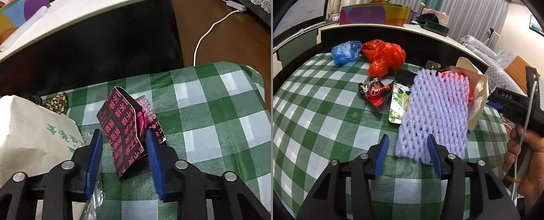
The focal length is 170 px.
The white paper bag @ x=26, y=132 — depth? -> Approx. 4.0 inches.
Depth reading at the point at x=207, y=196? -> Approx. 2.7 inches.
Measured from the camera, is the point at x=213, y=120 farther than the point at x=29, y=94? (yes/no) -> No.
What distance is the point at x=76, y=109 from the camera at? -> Approx. 8.5 inches.
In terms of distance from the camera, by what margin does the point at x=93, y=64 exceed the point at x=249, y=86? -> Approx. 2.0 inches.
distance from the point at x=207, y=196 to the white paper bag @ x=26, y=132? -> Approx. 4.7 inches.
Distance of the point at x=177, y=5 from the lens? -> Approx. 40.5 inches.
